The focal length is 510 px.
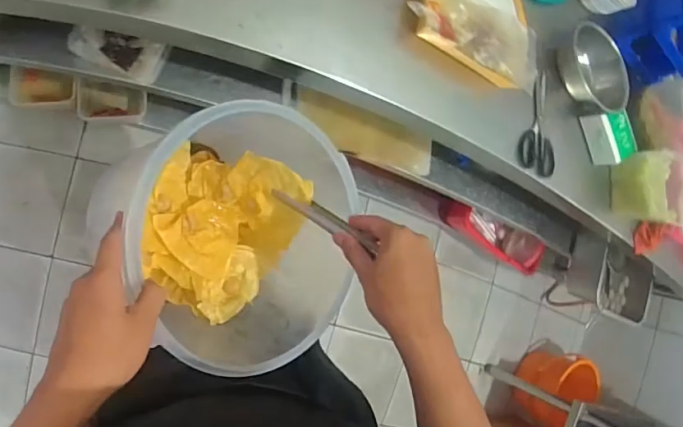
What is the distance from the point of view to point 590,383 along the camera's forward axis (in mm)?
1716

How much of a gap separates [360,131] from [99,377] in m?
0.83

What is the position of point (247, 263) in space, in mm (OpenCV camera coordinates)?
(-127, 68, 674)

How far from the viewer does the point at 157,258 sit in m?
0.61

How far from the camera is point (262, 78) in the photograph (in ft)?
3.32

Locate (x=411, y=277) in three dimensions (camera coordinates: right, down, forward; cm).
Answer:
(7.1, 6.0, 49.9)

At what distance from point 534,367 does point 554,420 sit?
310 mm

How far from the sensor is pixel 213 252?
25.06 inches

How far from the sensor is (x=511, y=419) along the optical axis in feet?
6.14

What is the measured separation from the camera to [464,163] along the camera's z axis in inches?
46.49

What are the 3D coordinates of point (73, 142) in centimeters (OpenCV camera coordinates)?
(-75.0, -23.6, 131.1)

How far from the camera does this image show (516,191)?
1275 millimetres

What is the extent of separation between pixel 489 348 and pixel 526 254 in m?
0.51

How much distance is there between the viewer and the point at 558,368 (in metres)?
1.90

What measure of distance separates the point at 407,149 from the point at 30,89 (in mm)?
916

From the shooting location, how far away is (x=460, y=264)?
186.8cm
